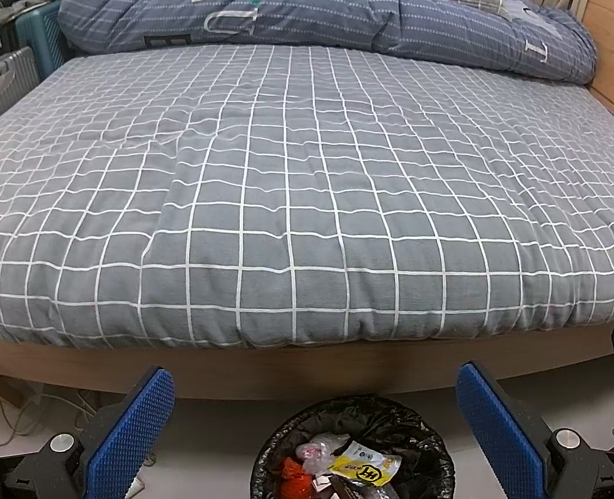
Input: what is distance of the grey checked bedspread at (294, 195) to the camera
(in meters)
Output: Around 0.376 meters.
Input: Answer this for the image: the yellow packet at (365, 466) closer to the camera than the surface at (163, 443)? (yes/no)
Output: Yes.
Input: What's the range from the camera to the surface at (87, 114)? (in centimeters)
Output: Around 54.6 centimeters.
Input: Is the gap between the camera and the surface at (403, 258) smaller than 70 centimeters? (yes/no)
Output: Yes.
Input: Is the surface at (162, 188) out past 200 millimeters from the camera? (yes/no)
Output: Yes.
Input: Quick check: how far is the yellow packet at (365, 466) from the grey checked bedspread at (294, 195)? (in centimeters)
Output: Around 44.3 centimeters.
